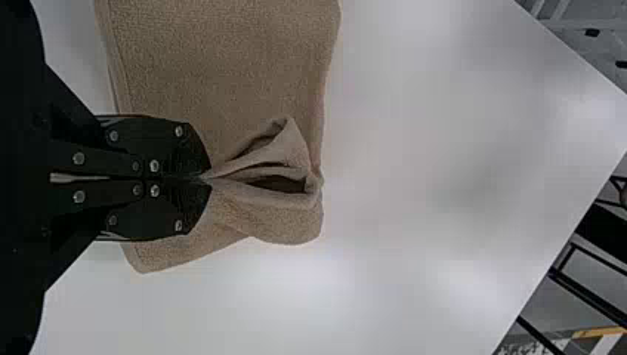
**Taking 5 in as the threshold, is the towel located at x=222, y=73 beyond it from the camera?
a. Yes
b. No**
a

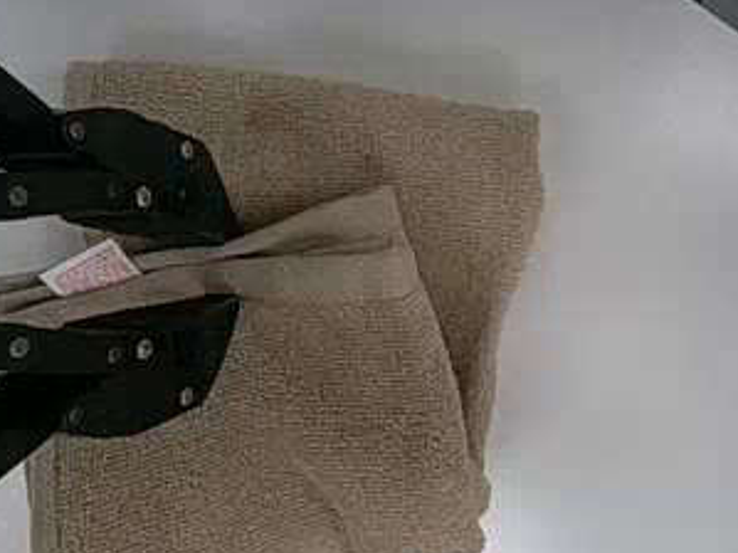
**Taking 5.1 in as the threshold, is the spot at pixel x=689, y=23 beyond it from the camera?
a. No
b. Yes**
b

